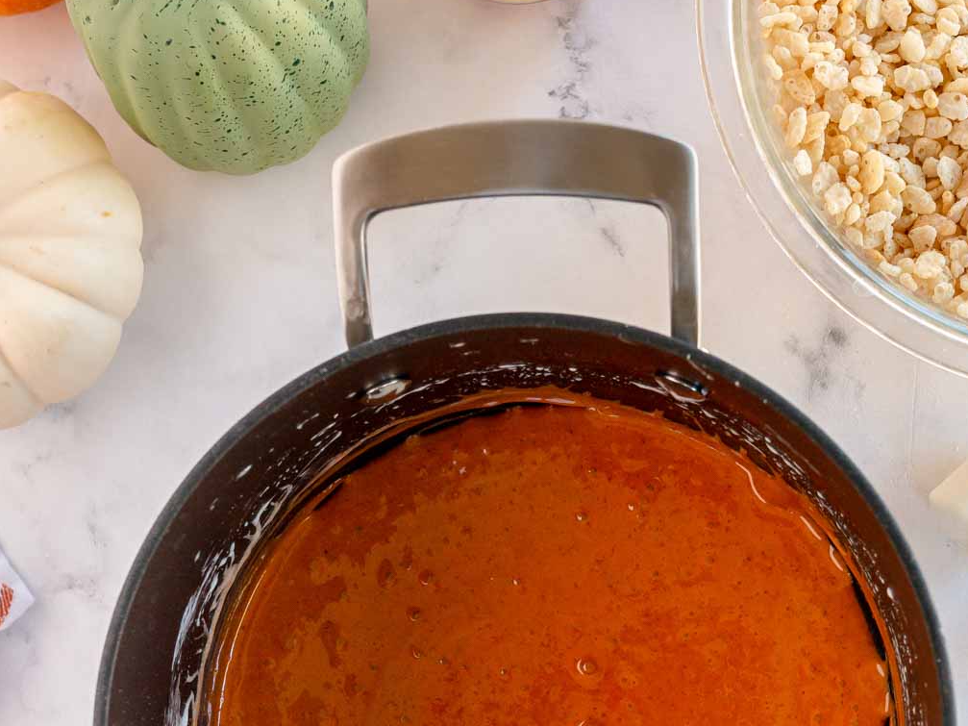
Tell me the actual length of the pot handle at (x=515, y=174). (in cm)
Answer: 10.5 cm
